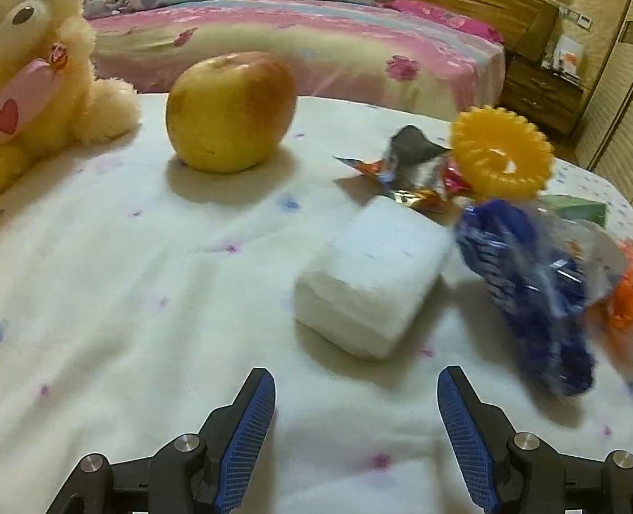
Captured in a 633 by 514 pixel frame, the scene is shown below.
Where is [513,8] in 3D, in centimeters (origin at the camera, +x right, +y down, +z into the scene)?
(107.5, -146.8, 142.3)

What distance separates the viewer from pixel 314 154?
0.293 meters

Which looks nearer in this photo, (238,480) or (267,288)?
(238,480)

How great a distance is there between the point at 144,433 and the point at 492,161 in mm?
237

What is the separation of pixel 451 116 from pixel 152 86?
2.477 ft

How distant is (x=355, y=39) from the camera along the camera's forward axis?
632mm

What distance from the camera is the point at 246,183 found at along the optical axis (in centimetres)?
25.3

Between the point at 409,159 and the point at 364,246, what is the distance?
0.103 m

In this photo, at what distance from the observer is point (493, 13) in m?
1.480

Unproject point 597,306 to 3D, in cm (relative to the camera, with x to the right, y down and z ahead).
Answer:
(19.5, 3.2, 18.8)

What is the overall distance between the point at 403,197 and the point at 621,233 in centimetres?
28.8

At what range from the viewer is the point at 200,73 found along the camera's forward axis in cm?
21.0

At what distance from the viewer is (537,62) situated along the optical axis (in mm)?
1596

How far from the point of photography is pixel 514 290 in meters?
0.146

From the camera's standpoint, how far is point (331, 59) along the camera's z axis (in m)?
0.628

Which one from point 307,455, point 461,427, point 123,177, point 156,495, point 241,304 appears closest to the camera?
point 156,495

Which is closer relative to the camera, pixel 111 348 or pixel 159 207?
pixel 111 348

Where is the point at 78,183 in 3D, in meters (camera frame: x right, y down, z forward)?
(-0.195, -0.062, 0.237)

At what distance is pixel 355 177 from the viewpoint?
0.273 metres

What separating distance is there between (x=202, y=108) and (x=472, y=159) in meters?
0.176

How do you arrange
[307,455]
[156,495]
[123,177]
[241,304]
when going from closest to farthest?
[156,495] < [307,455] < [241,304] < [123,177]

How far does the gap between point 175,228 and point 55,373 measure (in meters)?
0.115

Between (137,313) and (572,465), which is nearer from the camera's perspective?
(572,465)
